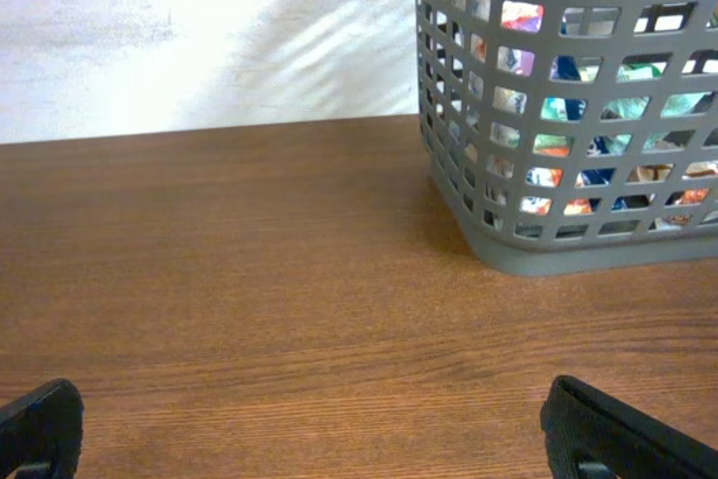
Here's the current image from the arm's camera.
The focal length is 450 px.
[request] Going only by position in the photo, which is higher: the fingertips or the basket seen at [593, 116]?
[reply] The basket seen at [593, 116]
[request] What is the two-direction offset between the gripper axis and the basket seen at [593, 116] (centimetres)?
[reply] Right by 15 centimetres and up by 3 centimetres
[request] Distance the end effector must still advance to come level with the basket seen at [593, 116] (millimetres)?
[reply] 182 millimetres
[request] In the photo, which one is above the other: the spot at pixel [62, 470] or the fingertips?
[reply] The fingertips
